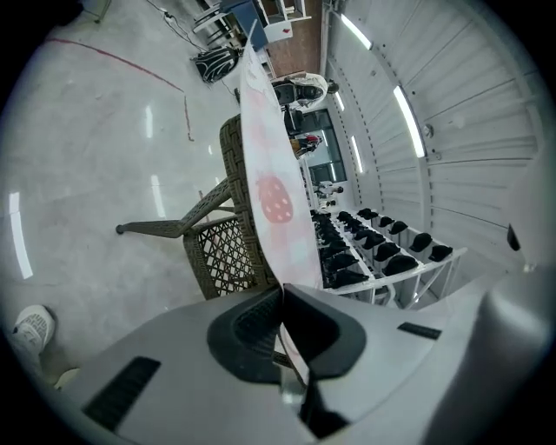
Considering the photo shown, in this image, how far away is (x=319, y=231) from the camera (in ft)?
6.76

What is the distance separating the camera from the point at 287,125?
2836mm

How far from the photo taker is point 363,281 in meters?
0.81

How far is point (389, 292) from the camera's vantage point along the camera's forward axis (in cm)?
82.9

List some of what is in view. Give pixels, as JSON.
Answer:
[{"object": "cloth", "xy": [270, 175]}]
